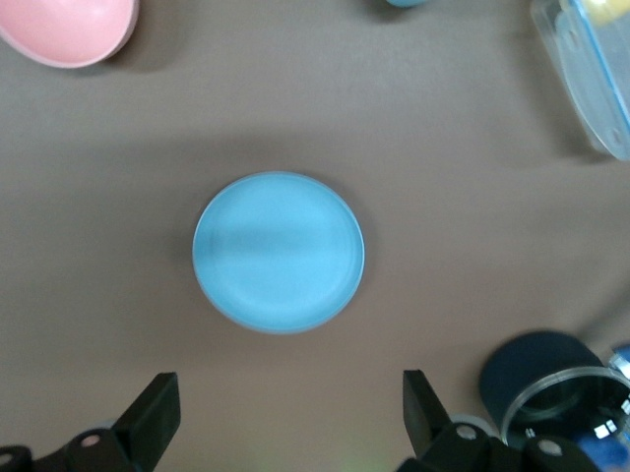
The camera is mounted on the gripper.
[request] As seen in the photo, which lies farther from the camera: the surface at x=539, y=128 or the surface at x=278, y=377? Tell me briefly.
[reply] The surface at x=278, y=377, by depth.
[request] Estimate the camera's range to the blue plate @ x=280, y=253. Tell me briefly.
[reply] I'd say 46.3 cm.
[request] Does the surface at x=596, y=193 sit beyond the 80 cm mark from the camera? True or false?
[reply] false
